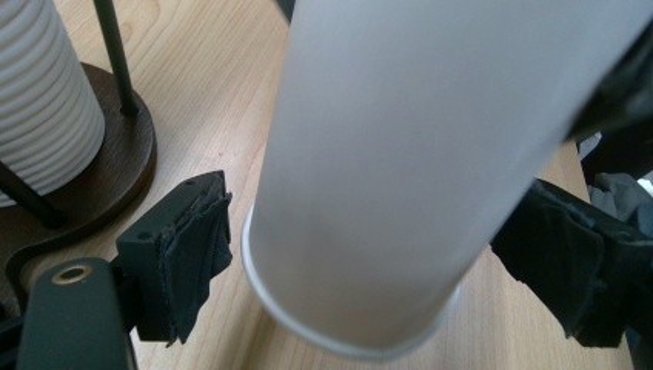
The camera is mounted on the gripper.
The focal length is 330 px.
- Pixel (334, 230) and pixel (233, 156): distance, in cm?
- 13.2 cm
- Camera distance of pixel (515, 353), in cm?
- 17.1 cm
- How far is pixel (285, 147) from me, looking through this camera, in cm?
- 7.0 cm
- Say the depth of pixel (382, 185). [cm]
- 6.2 cm
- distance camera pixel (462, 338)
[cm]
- 16.8 cm
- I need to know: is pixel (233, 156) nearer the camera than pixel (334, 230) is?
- no
